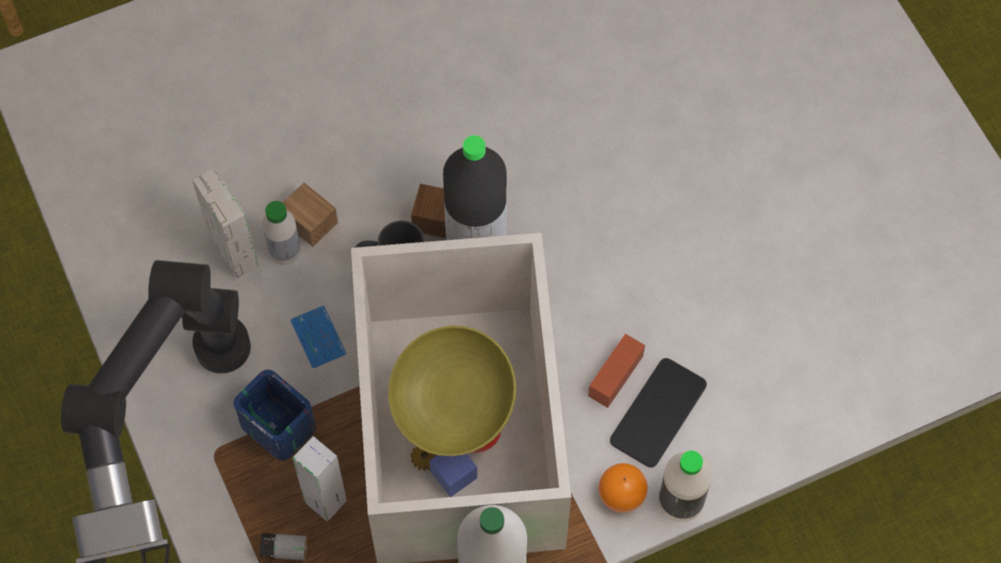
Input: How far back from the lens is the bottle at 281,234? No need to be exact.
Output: 2.7 m
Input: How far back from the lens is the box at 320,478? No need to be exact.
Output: 2.5 m
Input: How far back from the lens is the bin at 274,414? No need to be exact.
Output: 2.7 m
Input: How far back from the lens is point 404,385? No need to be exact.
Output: 2.6 m
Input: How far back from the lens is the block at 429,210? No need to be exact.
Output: 2.8 m
